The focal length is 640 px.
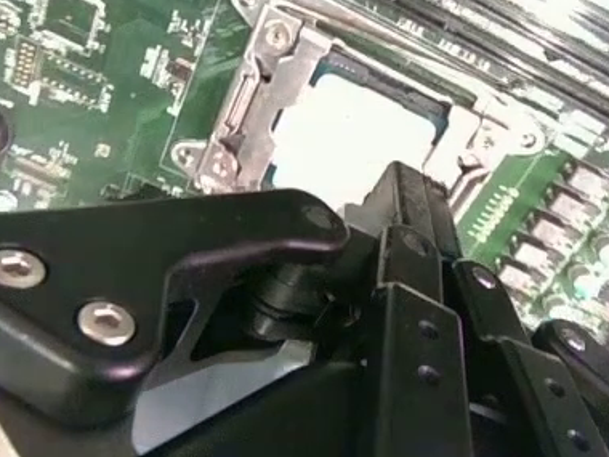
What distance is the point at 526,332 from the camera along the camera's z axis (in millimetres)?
117

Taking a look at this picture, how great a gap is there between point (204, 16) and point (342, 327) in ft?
0.390

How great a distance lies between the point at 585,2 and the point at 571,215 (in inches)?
2.61

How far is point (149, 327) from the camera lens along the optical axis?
0.075 meters

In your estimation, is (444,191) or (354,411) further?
(444,191)

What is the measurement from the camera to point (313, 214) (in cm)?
11.3

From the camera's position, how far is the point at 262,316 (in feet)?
0.359

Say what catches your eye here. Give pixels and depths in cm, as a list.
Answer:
- cpu (343, 140): 19.6 cm

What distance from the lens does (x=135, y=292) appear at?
79mm

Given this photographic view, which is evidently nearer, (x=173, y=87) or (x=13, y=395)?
(x=13, y=395)

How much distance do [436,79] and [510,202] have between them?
0.051 m

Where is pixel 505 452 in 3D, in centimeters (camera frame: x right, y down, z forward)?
(2.7, 3.1, 8.4)

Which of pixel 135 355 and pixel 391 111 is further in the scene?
pixel 391 111

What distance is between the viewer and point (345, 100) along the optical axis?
0.190m

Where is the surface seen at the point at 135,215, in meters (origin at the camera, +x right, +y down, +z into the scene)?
(-0.024, -0.002, 0.092)

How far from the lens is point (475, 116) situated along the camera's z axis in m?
0.189

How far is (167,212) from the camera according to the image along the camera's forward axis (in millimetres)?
95

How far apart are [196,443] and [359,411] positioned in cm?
2.1
